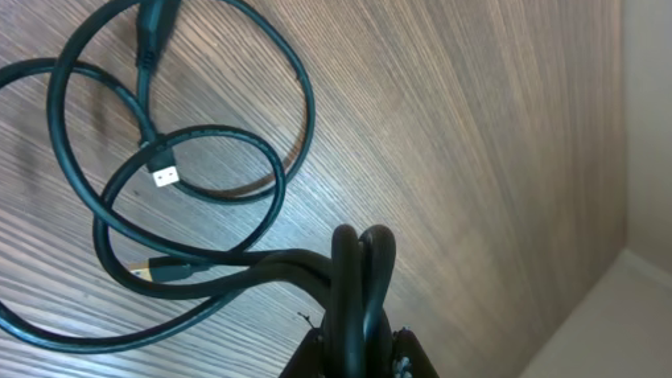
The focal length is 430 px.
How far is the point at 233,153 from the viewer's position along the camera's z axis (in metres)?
0.28

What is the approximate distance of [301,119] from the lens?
0.30m

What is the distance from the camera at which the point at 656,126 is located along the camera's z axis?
56.1cm

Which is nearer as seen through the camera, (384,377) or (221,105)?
(384,377)

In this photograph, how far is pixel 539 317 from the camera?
2.488 feet

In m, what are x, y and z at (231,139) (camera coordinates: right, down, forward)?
(-0.066, -0.032, 0.280)

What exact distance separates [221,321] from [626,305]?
852mm

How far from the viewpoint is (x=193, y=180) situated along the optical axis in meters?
0.28

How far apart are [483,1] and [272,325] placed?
12.87 inches

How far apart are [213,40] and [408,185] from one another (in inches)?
8.54

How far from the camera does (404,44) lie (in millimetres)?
322

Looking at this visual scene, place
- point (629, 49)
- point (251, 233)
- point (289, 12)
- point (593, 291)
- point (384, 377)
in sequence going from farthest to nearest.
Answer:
point (593, 291), point (629, 49), point (251, 233), point (289, 12), point (384, 377)

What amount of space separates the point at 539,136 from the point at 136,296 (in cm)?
43.8

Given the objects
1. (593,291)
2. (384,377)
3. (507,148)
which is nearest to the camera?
(384,377)

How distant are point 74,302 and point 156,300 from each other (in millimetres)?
49

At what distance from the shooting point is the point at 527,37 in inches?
15.60

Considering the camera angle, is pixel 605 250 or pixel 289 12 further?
pixel 605 250

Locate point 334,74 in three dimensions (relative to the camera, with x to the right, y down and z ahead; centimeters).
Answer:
(0.0, -7.9, 30.0)

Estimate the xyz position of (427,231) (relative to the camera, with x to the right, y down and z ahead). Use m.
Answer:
(0.096, 0.045, 0.444)

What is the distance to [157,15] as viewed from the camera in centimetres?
22.2

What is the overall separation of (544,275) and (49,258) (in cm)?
67.7

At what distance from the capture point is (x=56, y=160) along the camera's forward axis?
232 millimetres

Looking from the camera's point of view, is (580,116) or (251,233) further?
(580,116)
